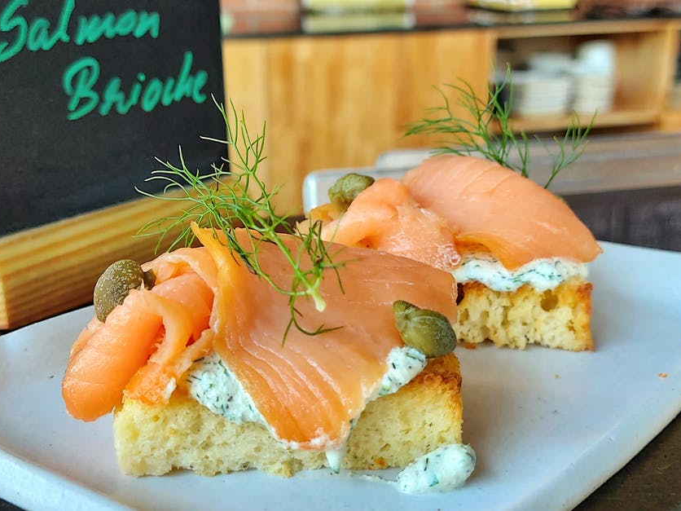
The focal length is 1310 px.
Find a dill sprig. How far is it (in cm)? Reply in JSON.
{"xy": [248, 214], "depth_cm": 29.0}
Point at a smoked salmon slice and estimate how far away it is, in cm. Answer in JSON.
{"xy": [256, 334], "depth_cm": 28.0}
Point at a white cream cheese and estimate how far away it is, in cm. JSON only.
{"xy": [244, 410], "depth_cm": 27.7}
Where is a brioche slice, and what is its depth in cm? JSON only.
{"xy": [260, 451], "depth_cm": 28.2}
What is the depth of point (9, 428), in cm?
29.7
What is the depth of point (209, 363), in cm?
28.0
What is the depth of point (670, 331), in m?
0.347
